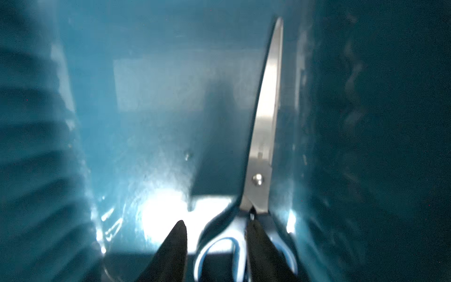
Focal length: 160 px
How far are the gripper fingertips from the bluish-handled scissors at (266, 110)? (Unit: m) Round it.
0.07
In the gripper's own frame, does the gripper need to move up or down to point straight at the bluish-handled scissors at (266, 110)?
up
